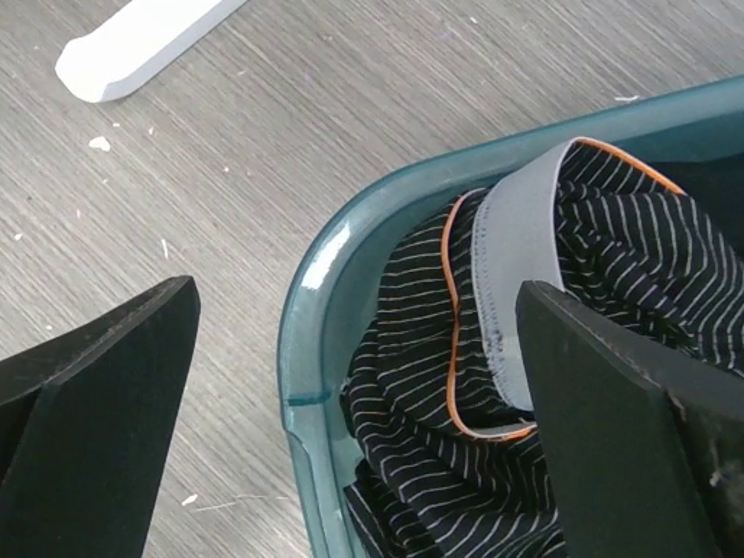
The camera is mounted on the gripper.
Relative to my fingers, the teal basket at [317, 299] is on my left.
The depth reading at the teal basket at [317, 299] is 23.1 cm.
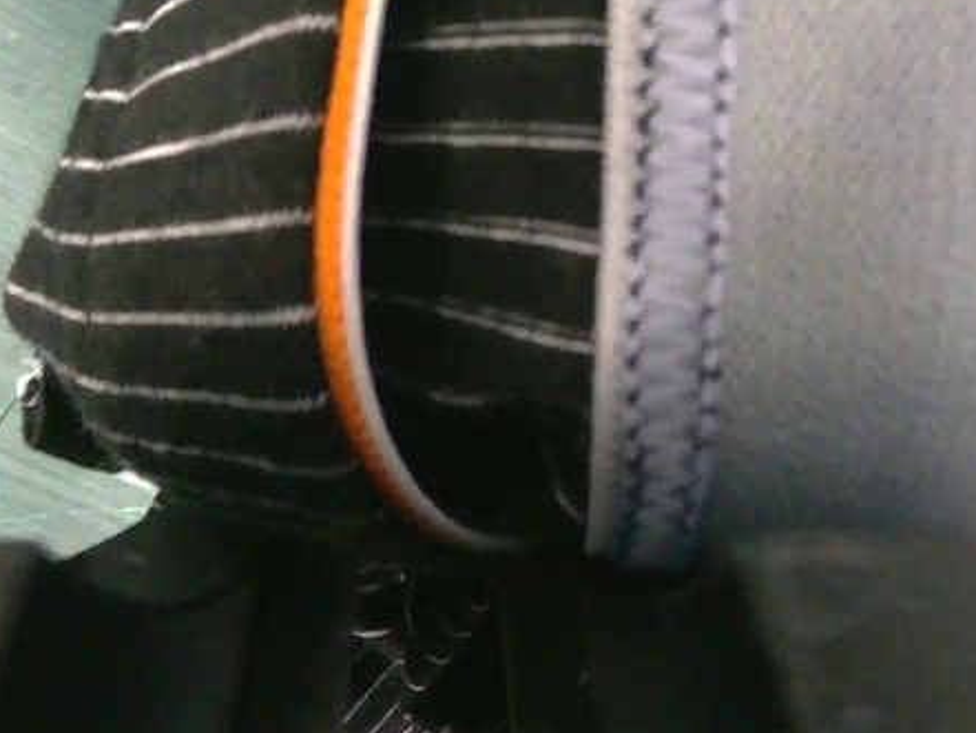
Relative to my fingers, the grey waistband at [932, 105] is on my right.
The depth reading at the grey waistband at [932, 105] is 5.3 cm.
